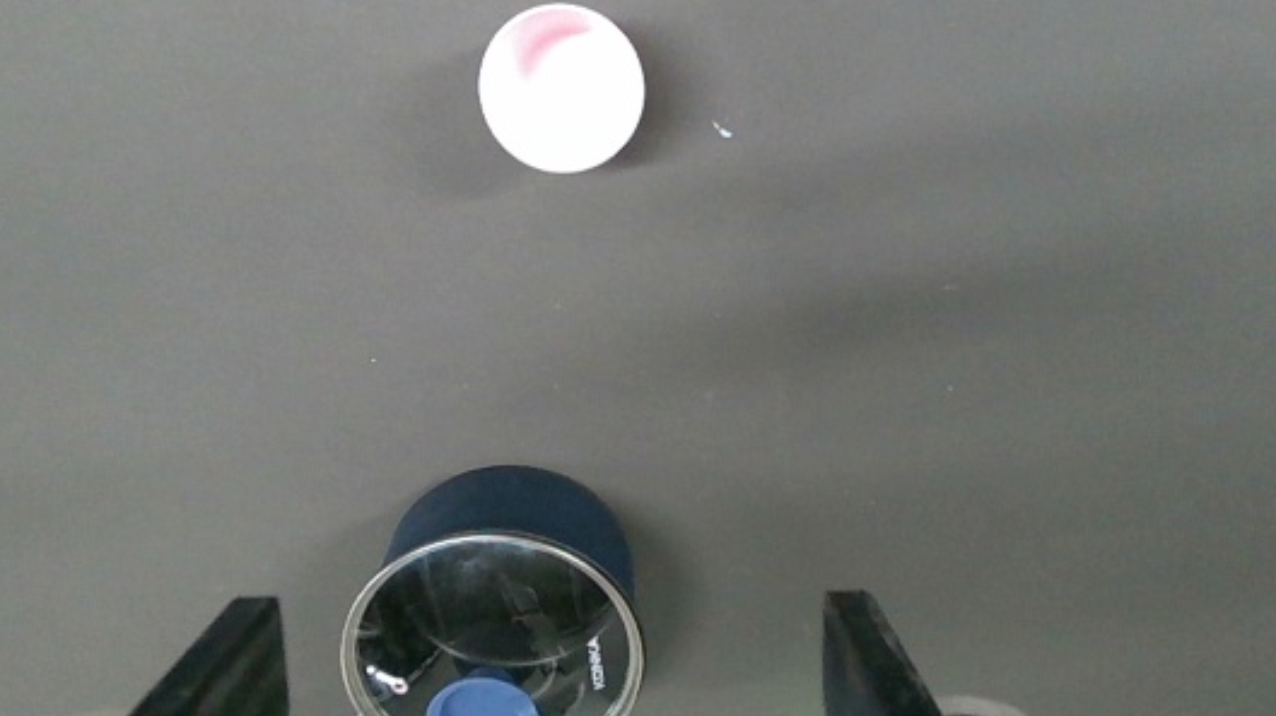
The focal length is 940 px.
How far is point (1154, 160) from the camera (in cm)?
52.3
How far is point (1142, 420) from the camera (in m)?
0.576
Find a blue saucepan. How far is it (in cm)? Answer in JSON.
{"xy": [512, 618], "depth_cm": 55.5}
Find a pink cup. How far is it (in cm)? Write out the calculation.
Position in the image: (560, 90)
Opposite edges: (562, 3), (562, 172)
Size in the image = 172 - 3 = 169 px
Real size ≈ 7.7 cm
Distance from the camera = focal length · real size / size in the image = 940 · 7.7 / 169 = 42.8 cm
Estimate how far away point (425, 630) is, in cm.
55.6
